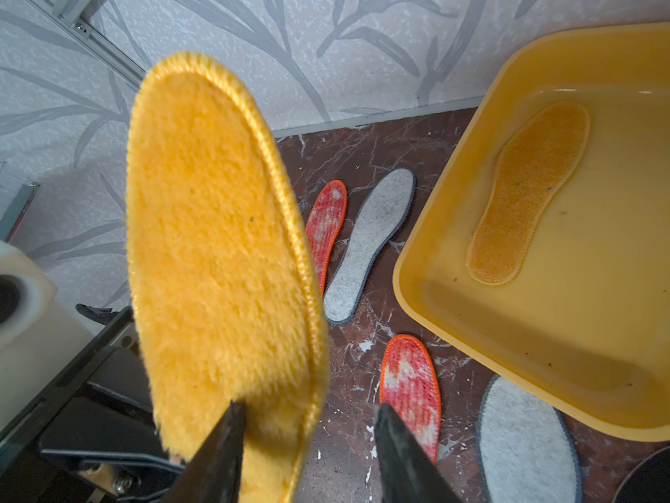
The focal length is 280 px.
**Question:** What is the distance between the camera and the boxed insole at <527, 192>? Reply in plain English.
**Answer:** I'd estimate 373 mm.

**Question:** What is the distance between the camera and pixel <419, 129>? Reply in plain English.
**Answer:** I'd estimate 492 mm.

**Question:** What is the distance between the camera and pixel <467, 366>? Reply in plain English.
**Answer:** I'd estimate 356 mm.

**Question:** What is the distance between the camera and pixel <557, 58>? Reply in plain English.
**Answer:** I'd estimate 370 mm.

